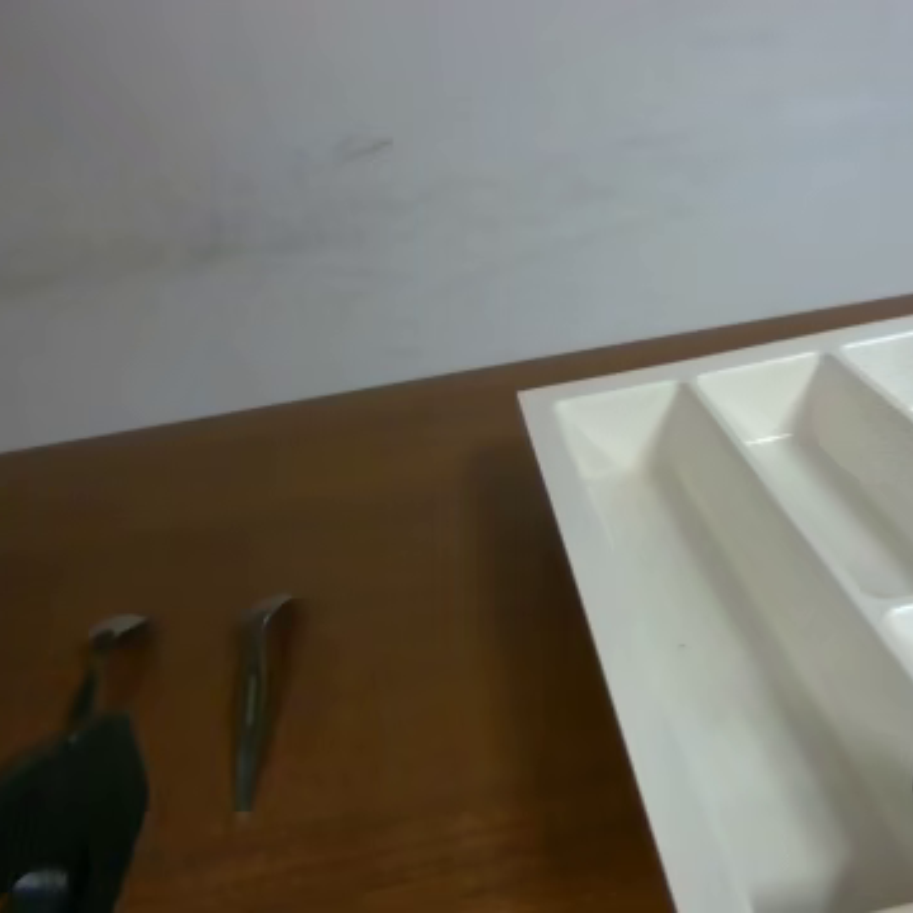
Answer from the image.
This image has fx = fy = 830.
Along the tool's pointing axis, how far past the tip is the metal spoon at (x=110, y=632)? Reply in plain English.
Measured along the approach axis, the fingertips are short of the metal spoon at (x=110, y=632) by 24.7 centimetres.
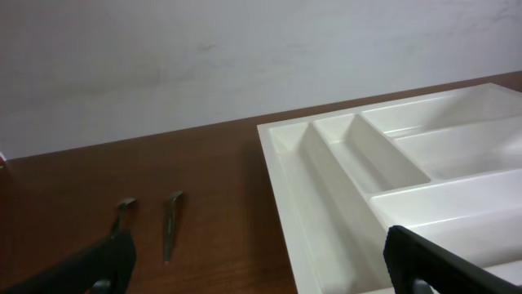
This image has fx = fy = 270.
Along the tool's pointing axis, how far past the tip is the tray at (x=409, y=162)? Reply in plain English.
Measured along the approach axis, the fingertips are short of the tray at (x=409, y=162) by 20.7 centimetres.
